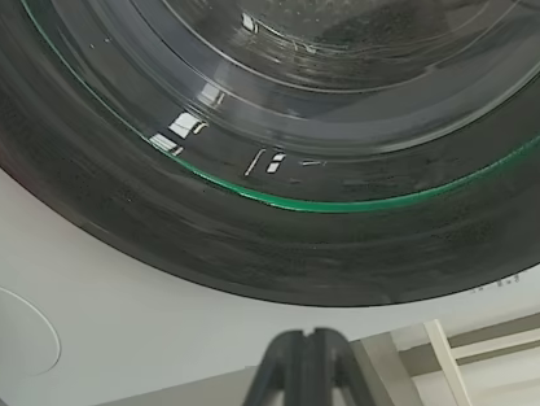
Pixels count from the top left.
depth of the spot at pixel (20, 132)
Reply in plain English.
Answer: The distance between the lens and the spot at pixel (20, 132) is 39.3 cm.
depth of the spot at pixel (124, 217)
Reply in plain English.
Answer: The distance between the lens and the spot at pixel (124, 217) is 40.7 cm.
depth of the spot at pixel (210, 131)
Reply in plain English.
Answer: The distance between the lens and the spot at pixel (210, 131) is 41.5 cm.
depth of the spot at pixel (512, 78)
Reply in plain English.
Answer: The distance between the lens and the spot at pixel (512, 78) is 36.2 cm.
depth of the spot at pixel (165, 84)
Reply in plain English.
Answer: The distance between the lens and the spot at pixel (165, 84) is 40.9 cm.
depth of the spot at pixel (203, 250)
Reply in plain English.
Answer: The distance between the lens and the spot at pixel (203, 250) is 40.9 cm.
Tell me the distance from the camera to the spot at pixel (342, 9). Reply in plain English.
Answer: The camera depth at the spot at pixel (342, 9) is 38.7 cm.
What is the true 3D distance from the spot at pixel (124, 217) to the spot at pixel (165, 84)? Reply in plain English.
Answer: The actual distance between the spot at pixel (124, 217) and the spot at pixel (165, 84) is close to 8.6 cm.
